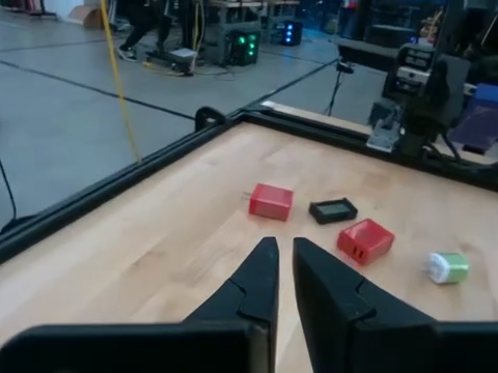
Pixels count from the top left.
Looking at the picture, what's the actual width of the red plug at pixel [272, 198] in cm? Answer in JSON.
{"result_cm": 5.7}
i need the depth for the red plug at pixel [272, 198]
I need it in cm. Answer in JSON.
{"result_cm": 46.8}
